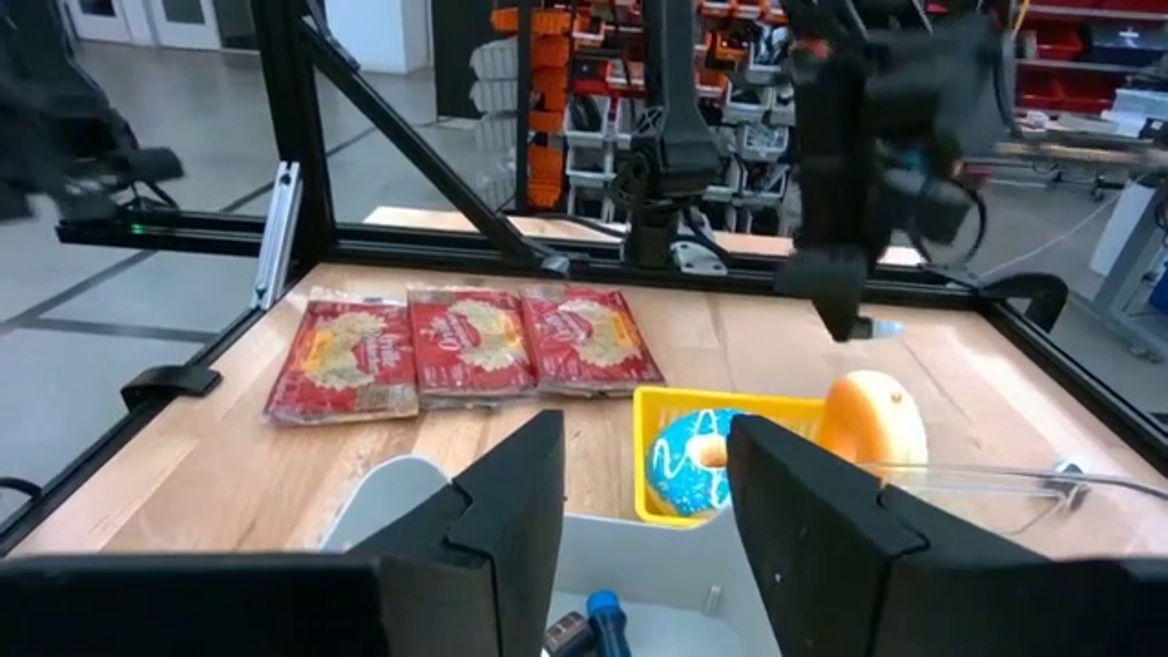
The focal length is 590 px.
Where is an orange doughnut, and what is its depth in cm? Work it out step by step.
Pixel: (869, 431)
Endpoints: (871, 371), (871, 460)
Size in the image = 460 - 371 = 89 px
Real size ≈ 4.8 cm
Distance from the camera = focal length × real size / size in the image = 590 × 4.8 / 89 = 31.8 cm
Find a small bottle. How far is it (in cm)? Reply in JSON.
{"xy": [606, 617], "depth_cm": 28.0}
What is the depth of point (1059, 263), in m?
2.89
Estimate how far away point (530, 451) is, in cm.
8.5
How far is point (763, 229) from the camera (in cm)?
222.6
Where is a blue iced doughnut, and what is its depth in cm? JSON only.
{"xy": [690, 484], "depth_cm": 30.6}
